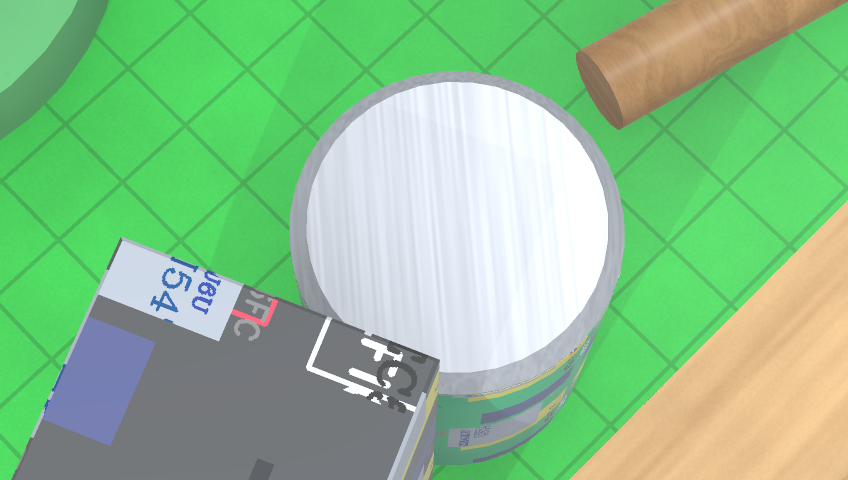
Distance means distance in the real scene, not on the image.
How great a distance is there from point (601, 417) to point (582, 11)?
118 millimetres

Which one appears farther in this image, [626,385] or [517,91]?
[626,385]

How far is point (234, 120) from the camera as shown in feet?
1.779

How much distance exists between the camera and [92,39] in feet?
1.785

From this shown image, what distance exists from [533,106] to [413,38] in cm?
12.8

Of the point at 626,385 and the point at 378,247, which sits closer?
the point at 378,247

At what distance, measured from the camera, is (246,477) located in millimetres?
361

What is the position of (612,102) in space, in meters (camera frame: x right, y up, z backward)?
(0.051, 0.037, -0.525)

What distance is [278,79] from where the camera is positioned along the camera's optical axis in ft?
1.790

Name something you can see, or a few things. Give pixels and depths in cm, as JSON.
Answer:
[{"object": "can", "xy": [465, 245], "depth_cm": 41.9}]

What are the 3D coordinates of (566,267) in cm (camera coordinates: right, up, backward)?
(3.1, -0.6, -41.8)

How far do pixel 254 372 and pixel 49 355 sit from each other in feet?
0.568

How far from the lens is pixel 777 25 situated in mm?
529

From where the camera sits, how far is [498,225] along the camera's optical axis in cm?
42.0

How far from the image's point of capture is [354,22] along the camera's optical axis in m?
0.550

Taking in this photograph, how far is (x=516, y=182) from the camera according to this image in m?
0.423

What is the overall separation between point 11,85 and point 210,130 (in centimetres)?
5.9

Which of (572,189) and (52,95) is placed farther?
(52,95)
